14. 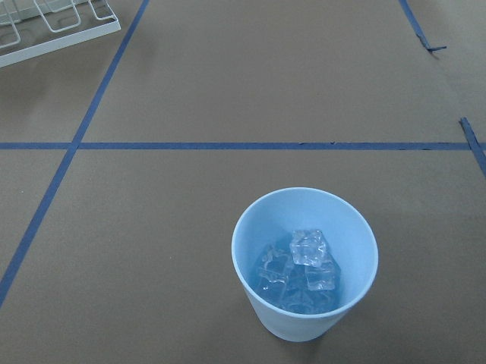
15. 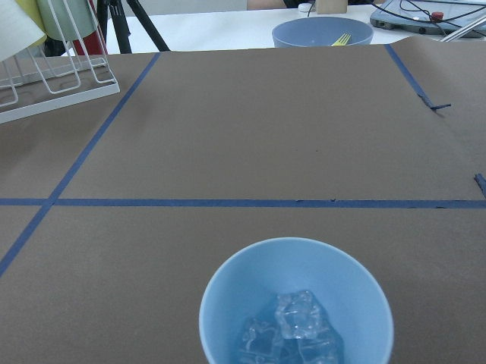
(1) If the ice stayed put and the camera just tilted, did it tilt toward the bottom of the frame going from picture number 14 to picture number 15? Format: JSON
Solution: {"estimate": "no"}
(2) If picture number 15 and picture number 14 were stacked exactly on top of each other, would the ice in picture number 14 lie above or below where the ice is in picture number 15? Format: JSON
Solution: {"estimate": "above"}
